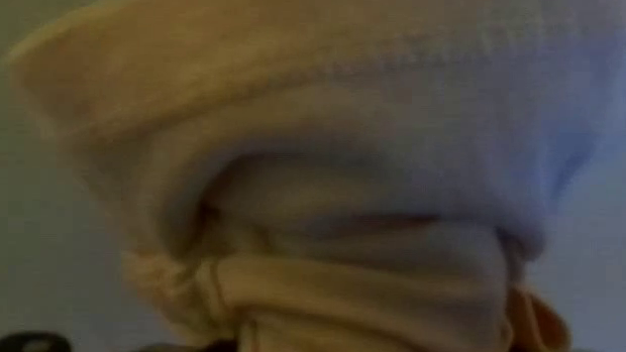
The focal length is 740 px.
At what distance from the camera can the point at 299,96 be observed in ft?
0.37

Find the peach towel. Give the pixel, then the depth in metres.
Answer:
[364, 128], 0.113 metres

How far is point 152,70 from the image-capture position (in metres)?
0.12

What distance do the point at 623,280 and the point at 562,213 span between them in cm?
2.8

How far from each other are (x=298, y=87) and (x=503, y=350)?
0.06 m

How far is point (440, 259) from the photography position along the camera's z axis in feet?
0.40

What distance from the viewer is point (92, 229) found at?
19.5 centimetres

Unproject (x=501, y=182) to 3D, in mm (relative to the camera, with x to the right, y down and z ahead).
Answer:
(29, 1, 121)

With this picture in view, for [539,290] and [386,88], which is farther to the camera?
[539,290]

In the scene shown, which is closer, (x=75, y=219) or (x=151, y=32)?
(x=151, y=32)

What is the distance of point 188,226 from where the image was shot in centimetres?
12.7

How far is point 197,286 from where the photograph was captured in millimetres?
130

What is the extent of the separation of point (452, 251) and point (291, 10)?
4.6 centimetres

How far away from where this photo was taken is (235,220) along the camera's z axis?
0.13m

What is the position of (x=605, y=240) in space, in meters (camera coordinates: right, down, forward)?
(0.081, 0.019, 0.223)

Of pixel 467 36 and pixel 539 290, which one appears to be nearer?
pixel 467 36

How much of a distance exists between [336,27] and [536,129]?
35mm

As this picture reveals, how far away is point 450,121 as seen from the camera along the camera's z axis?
115 mm
